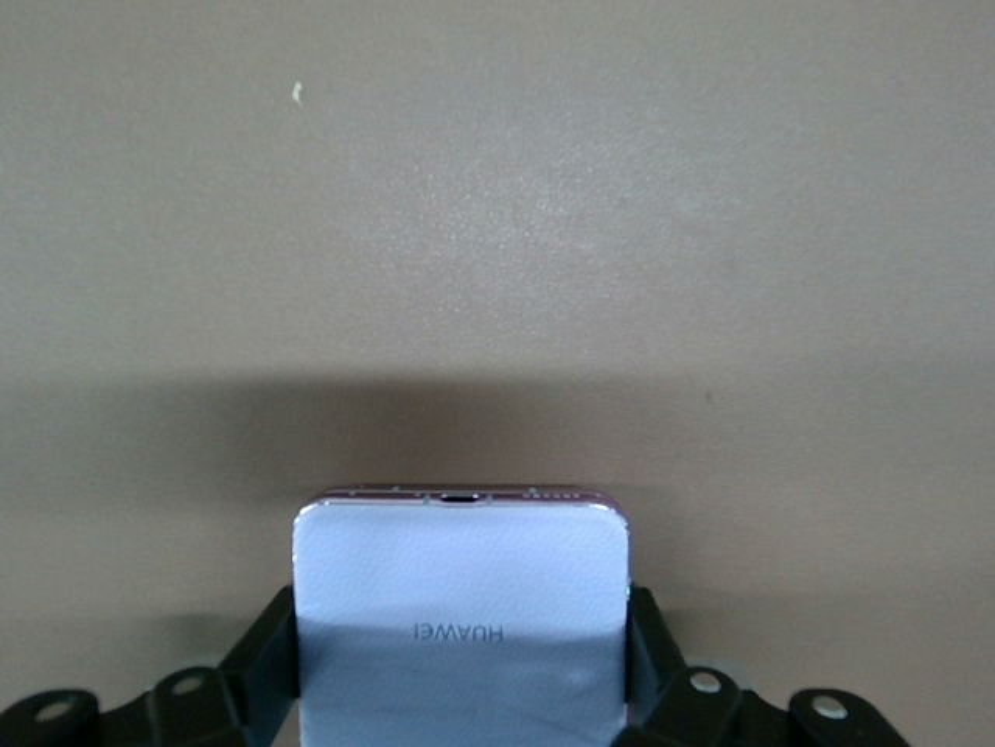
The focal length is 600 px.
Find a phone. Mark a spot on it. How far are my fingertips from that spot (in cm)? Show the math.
Where the fingertips would meet: pixel (464, 608), depth ≈ 16.4 cm
Phone: pixel (460, 610), depth ≈ 13.0 cm
Ahead = object depth - fingertip depth = 13.0 - 16.4 = -3.4 cm
Right of the fingertips ≈ 0.1 cm
Down from the fingertips ≈ -1.3 cm
Distance = √(ahead² + right² + down²) = √((-3.4)² + 0.1² + (-1.3)²) = 3.6 cm
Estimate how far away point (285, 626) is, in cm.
13.4
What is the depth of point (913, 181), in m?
0.143
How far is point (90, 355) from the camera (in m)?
0.138
